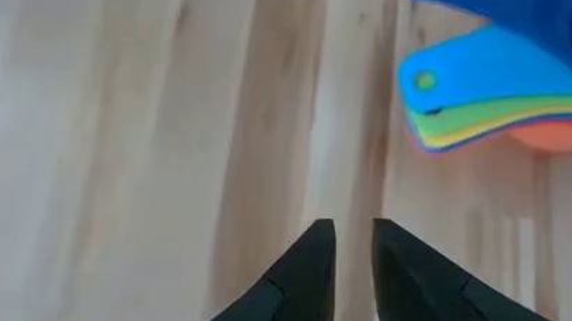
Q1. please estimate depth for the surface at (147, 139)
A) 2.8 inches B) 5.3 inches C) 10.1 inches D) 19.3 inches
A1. C) 10.1 inches

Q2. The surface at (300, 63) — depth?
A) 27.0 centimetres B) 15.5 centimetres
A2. A) 27.0 centimetres

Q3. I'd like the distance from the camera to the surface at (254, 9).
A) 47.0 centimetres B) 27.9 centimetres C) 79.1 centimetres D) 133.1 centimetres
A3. B) 27.9 centimetres

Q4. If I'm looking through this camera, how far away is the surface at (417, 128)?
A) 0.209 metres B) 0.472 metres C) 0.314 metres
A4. A) 0.209 metres

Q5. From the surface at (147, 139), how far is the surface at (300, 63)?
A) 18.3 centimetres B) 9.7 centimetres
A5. B) 9.7 centimetres

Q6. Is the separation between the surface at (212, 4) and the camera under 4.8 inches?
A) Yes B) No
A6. B) No

